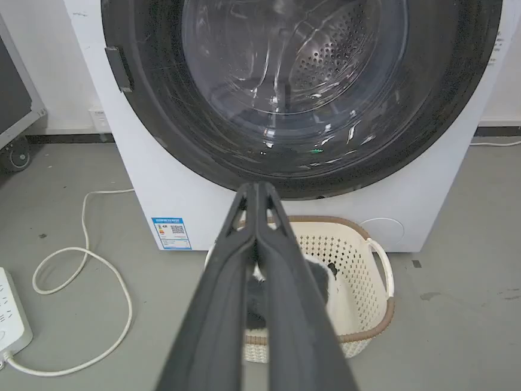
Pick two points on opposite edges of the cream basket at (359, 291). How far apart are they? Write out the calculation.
Real span: about 22.9 cm
Edge pixels: (329, 216), (377, 334)
Apparent span = sqrt((377 - 329)^2 + (334 - 216)^2) = 127 px
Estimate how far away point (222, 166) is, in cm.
48.2
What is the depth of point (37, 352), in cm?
55.7
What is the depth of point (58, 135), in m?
1.184
